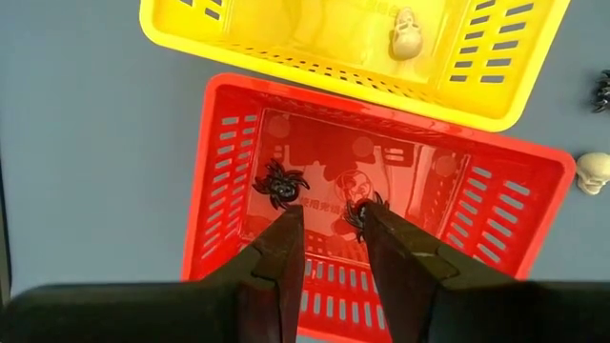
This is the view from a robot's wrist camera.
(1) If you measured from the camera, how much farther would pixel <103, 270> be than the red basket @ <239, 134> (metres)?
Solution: 0.061 meters
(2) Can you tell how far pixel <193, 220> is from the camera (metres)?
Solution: 0.140 meters
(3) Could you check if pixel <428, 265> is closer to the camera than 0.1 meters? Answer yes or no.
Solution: yes
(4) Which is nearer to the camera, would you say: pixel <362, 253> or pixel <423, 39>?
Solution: pixel <423, 39>
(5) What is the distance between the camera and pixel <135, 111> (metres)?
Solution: 0.193 meters
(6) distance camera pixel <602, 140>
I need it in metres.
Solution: 0.175 meters
